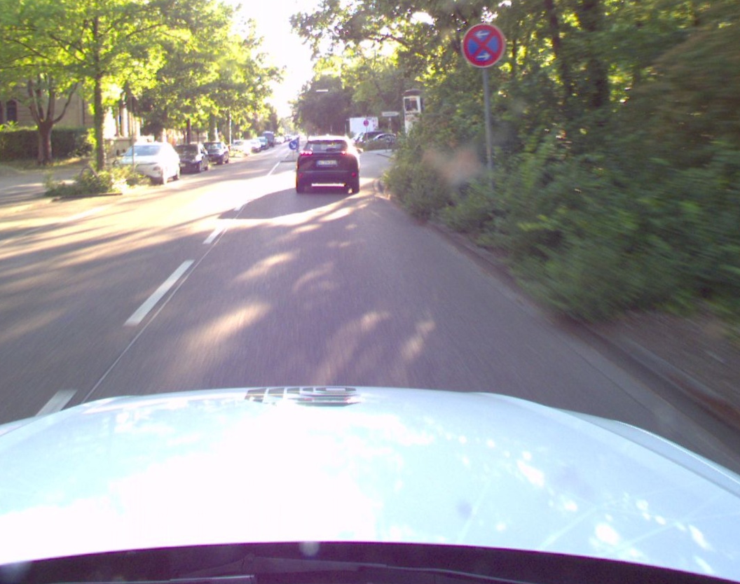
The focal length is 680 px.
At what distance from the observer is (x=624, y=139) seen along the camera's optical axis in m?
7.71

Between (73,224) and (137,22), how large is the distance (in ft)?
32.1

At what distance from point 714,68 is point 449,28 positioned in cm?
1545

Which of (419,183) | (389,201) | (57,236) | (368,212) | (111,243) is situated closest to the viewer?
(111,243)

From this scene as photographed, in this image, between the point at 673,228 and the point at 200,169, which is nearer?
the point at 673,228

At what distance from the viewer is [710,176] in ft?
18.8

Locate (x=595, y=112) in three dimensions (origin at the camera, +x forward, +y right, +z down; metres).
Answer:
(10.57, 3.43, -2.74)

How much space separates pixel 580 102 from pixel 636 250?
5901 millimetres

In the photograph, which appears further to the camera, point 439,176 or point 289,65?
point 289,65

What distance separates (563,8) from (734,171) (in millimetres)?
6621

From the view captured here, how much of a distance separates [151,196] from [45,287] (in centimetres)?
1228

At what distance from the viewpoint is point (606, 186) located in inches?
297

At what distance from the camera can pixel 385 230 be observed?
36.3ft

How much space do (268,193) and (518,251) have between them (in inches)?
458

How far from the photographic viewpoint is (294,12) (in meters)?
31.6

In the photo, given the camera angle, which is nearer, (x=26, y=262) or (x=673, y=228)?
(x=673, y=228)

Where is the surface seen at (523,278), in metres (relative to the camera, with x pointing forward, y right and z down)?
(6.51, 1.35, -0.16)

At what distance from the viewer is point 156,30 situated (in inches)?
774

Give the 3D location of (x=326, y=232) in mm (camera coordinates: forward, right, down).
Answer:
(10861, -716, -945)

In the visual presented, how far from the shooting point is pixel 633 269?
5.56 meters

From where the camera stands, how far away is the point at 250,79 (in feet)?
157

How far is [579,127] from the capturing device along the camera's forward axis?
909 centimetres

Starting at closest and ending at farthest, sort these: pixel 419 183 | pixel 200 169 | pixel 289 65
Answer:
pixel 419 183 < pixel 200 169 < pixel 289 65
